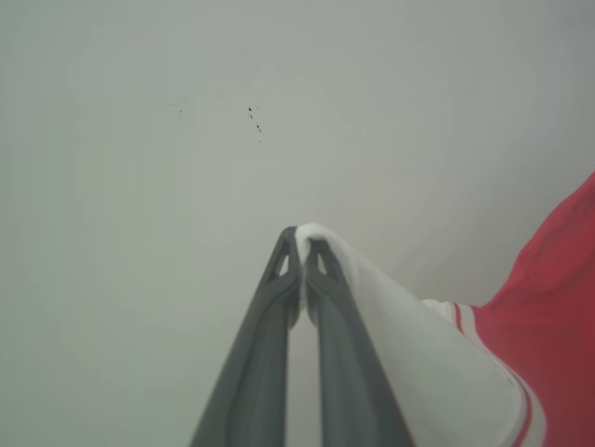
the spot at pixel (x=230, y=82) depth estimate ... 41cm
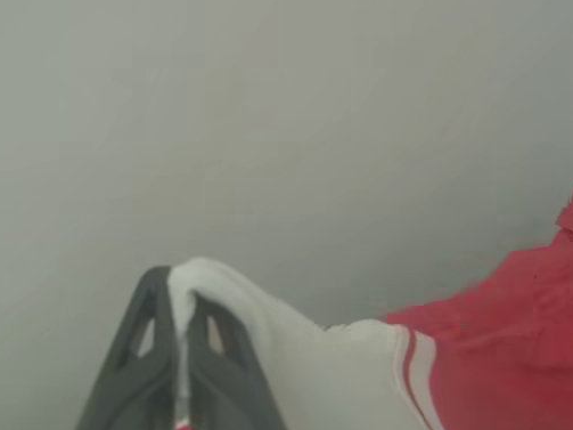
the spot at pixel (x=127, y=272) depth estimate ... 43cm
